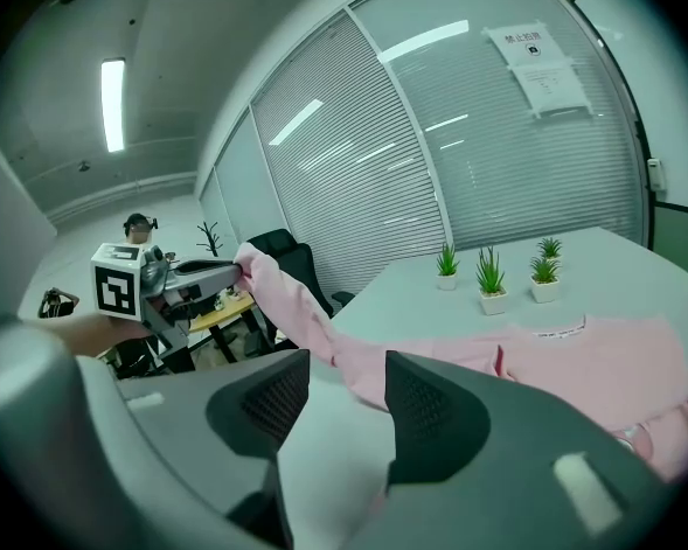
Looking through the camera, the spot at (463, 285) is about 0.442 m away.
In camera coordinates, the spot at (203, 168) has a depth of 1.938 m.
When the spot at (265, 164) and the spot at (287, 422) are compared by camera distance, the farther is the spot at (265, 164).
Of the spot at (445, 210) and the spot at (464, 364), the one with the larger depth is the spot at (445, 210).
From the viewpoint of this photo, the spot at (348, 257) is 1.149 m away.
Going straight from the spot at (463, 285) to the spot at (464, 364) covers 0.289 m.
